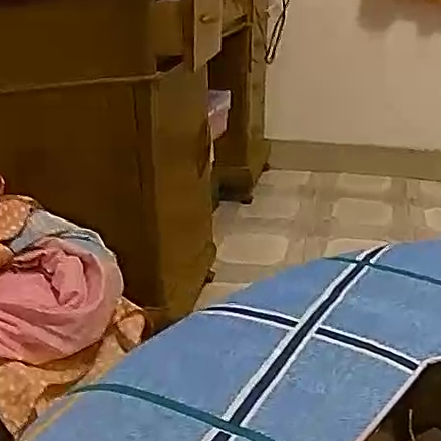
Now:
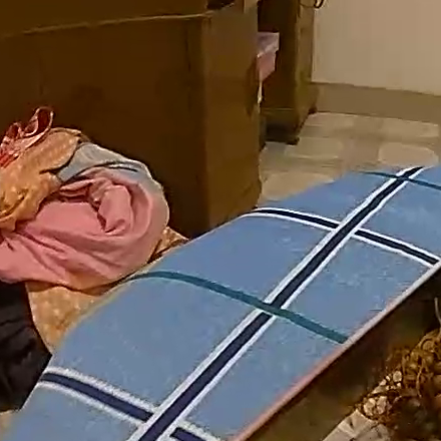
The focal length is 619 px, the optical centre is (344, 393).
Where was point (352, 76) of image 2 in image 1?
[304, 132]
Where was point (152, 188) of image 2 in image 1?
[105, 257]
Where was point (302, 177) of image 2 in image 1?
[257, 241]
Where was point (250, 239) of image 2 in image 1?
[206, 342]
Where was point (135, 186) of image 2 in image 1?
[88, 256]
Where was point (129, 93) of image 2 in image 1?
[81, 158]
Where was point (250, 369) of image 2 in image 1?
out of view
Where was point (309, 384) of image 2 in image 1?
out of view
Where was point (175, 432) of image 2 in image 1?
out of view
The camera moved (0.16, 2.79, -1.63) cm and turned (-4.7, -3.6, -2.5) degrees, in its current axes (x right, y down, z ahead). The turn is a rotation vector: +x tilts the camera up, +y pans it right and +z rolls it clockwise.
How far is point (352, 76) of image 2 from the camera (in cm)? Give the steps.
In image 1: (304, 132)
Lens distortion: too large to triangulate
Depth ≈ 202.2 cm
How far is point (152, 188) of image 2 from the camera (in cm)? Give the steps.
In image 1: (105, 257)
Lens distortion: too large to triangulate
Depth ≈ 105.0 cm
